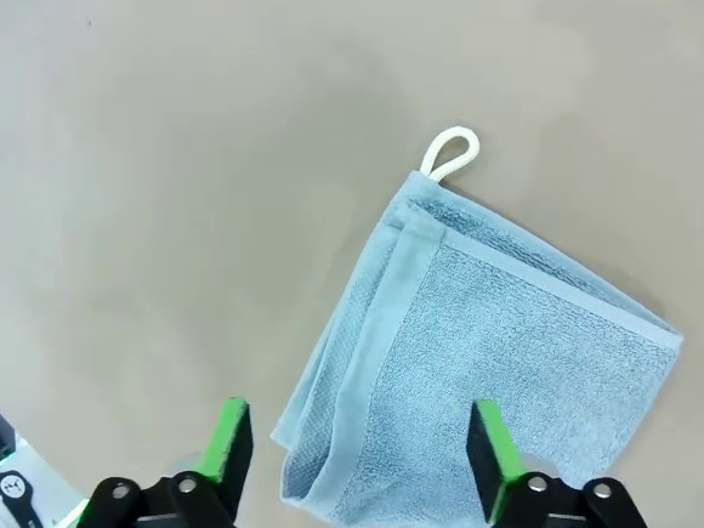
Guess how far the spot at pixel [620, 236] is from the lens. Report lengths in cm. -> 19.5 centimetres
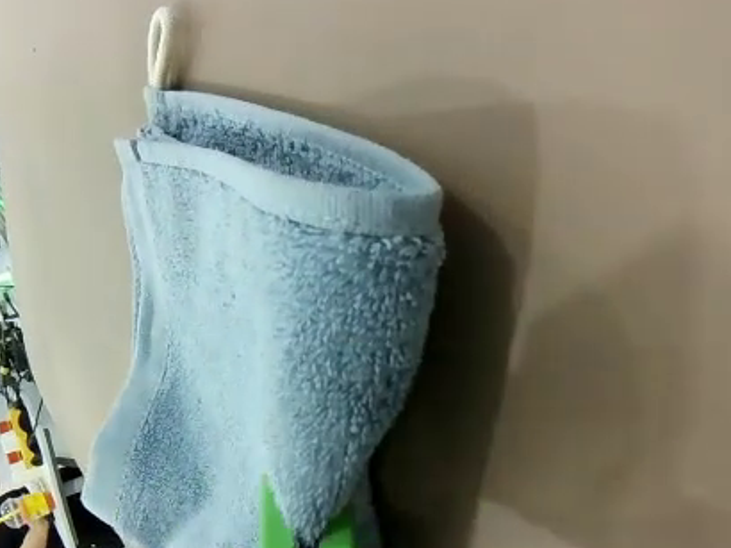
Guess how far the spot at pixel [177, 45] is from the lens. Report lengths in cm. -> 22.4 centimetres
